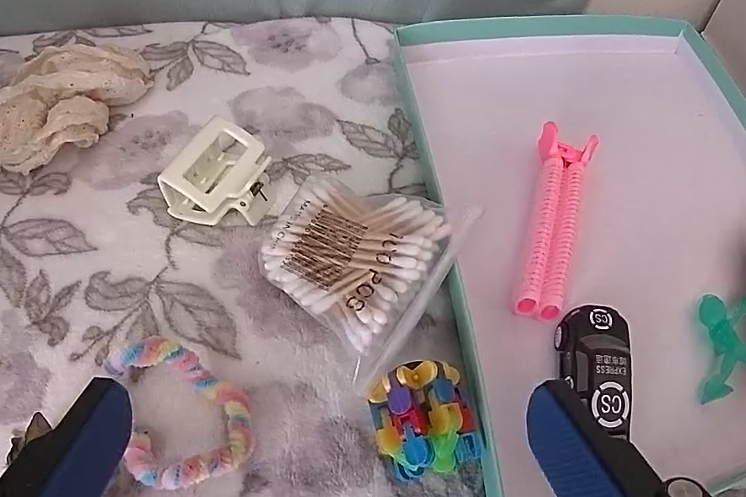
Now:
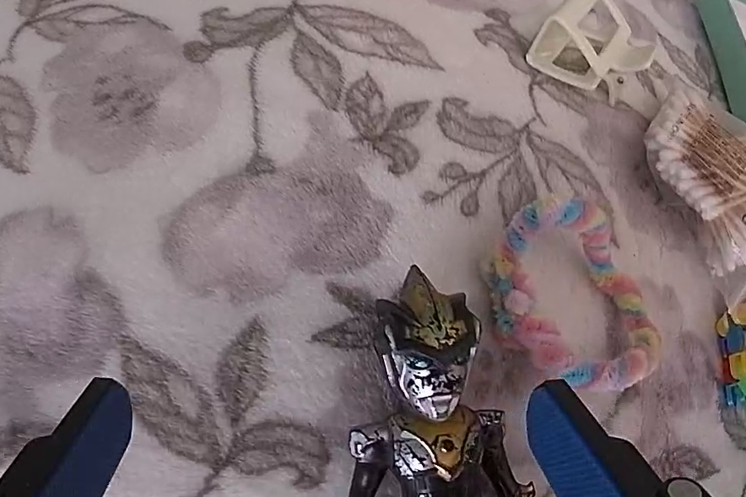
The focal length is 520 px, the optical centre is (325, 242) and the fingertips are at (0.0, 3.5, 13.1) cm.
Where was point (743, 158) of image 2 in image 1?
[355, 237]
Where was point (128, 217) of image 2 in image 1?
out of view
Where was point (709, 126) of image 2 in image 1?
[320, 218]
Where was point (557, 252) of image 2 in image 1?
[172, 378]
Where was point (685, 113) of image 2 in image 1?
[296, 214]
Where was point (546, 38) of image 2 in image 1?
[170, 193]
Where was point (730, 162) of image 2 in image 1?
[340, 247]
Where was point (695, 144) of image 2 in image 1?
[303, 242]
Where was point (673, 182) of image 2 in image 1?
[281, 288]
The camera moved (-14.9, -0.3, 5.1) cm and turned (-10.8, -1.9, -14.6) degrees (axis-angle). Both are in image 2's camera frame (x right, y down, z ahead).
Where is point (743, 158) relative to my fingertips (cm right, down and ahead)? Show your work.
Match in image 1: (355, 237)
Lens distortion: too large to triangulate
Depth by eye ≈ 16.3 cm
Right of the camera ≈ 17.4 cm
Down from the camera ≈ -3.5 cm
Offset = (right, down, depth) - fingertips = (17.4, -3.5, 16.3) - (0.0, 3.5, 13.1) = (17.4, -7.0, 3.2) cm
Is that point where the fingertips would close? no
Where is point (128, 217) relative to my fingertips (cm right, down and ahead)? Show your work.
Match in image 1: out of view, so can't triangulate
Depth by eye ≈ 15.5 cm
Right of the camera ≈ -6.2 cm
Down from the camera ≈ -0.8 cm
Offset = (right, down, depth) - fingertips = (-6.2, -0.8, 15.5) - (0.0, 3.5, 13.1) = (-6.2, -4.3, 2.4) cm
Is that point where the fingertips would close? no
